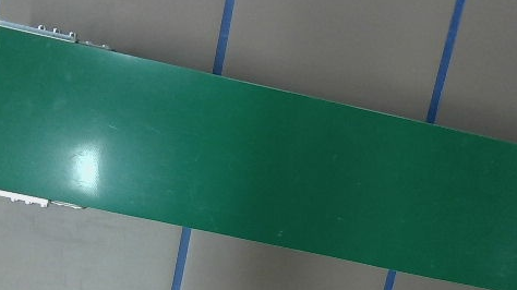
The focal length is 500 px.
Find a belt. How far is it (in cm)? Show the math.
Pixel: (272, 170)
Endpoints: (274, 244), (305, 96)
Span in pixels = sqrt((305 - 274)^2 + (244 - 96)^2) = 151 px
Actual span: about 14.7 cm
Distance from the camera = focal length * actual span / span in pixels = 500 * 14.7 / 151 = 48.7 cm
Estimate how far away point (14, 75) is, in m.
0.470
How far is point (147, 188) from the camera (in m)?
0.489
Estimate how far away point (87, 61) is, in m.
0.471
